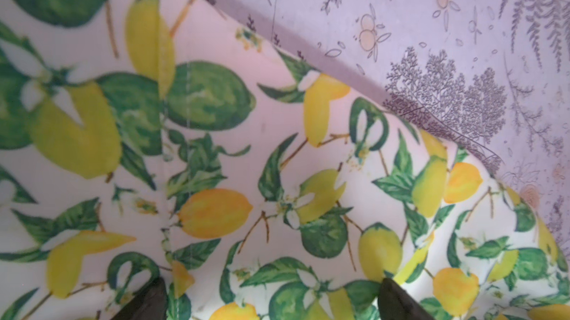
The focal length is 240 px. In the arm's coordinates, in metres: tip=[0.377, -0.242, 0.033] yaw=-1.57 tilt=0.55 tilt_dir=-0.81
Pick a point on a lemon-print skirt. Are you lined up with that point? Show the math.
Lemon-print skirt: at (149, 147)
Going straight down, the gripper lands at: (270, 277)
Error right in the picture ≈ -0.042 m
Error up in the picture ≈ 0.053 m
Picture right, in the arm's axes = (cos(yaw), sin(yaw)) = (cos(-1.57), sin(-1.57)) = (0.001, -1.000)
Picture up, in the arm's axes = (-sin(yaw), cos(yaw)) = (1.000, 0.001)
Move = error right × picture right + error up × picture up = -0.042 × (0.001, -1.000) + 0.053 × (1.000, 0.001) = (0.053, 0.042) m
New position = tip + move = (0.377, -0.242) + (0.053, 0.042) = (0.430, -0.200) m
Distance to move = √(0.053² + 0.042²) = 0.068 m
Lined up (within 0.02 m)? 0.068 ≥ 0.02, so no
